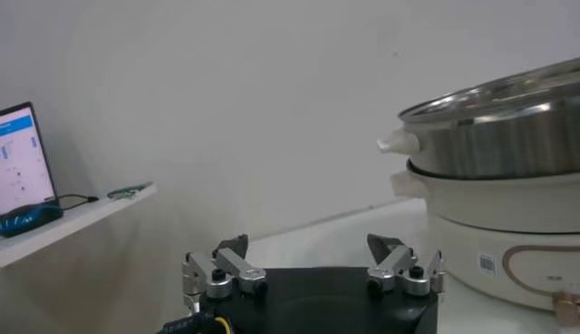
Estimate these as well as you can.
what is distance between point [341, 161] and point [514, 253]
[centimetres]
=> about 44.8 cm
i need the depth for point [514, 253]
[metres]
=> about 0.287 m
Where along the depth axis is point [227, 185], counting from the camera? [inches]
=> about 29.7 in
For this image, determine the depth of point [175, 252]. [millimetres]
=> about 810 mm
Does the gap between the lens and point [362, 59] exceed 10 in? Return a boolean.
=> true
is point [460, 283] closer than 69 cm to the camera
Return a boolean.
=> true
